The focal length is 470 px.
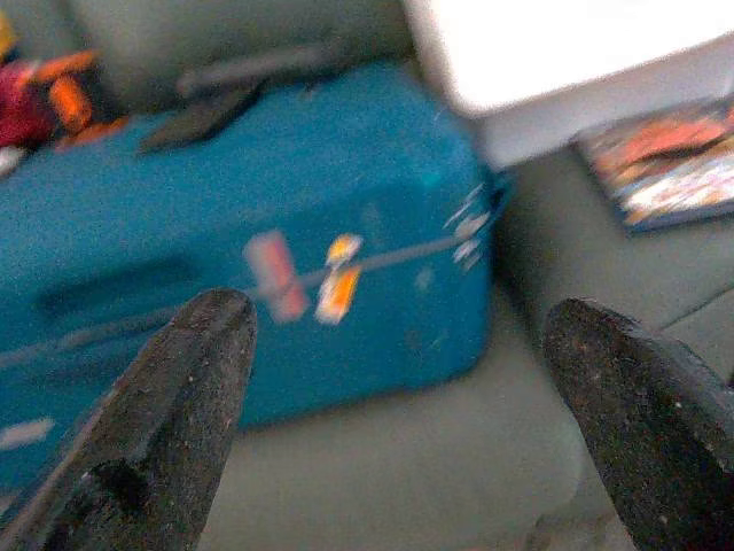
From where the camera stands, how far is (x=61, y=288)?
35.1 centimetres

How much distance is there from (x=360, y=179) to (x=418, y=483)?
1.036 feet

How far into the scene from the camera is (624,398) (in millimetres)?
76

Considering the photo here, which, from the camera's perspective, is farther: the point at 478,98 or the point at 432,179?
the point at 478,98

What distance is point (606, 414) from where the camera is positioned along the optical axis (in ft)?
0.27

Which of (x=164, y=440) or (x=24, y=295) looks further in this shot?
(x=24, y=295)

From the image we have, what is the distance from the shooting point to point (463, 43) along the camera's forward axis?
427 mm

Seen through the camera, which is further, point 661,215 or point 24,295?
point 661,215

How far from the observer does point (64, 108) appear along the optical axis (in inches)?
22.60

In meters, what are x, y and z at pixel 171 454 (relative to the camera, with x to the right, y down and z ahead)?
(-0.027, 0.024, 0.062)

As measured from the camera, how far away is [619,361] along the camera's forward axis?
7.7cm

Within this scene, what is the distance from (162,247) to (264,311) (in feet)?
0.30

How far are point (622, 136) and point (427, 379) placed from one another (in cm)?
34.8

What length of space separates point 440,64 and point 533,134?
16.2cm

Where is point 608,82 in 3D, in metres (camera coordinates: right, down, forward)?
(0.262, -0.214, 0.512)

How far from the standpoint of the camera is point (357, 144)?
14.72 inches

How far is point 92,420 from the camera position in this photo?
0.200ft
